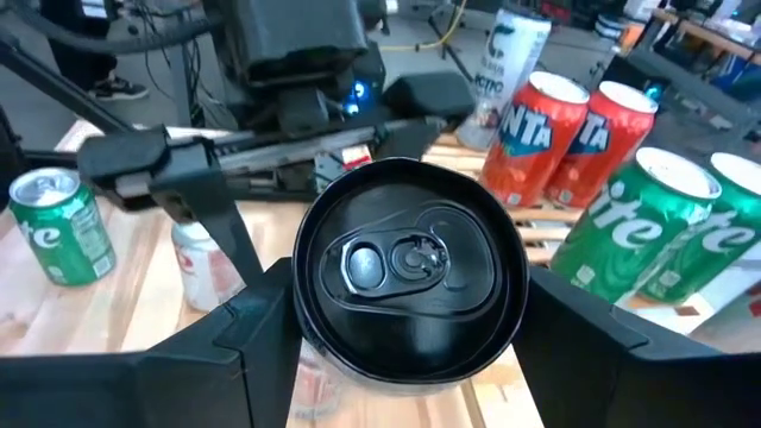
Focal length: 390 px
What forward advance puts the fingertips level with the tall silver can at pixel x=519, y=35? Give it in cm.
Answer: ~32.5 centimetres
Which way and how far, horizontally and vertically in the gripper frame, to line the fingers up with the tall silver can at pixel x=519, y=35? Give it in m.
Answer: right: 0.129 metres, up: 0.085 metres
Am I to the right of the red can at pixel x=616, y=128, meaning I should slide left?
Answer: no
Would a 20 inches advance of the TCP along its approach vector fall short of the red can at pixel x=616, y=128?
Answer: no
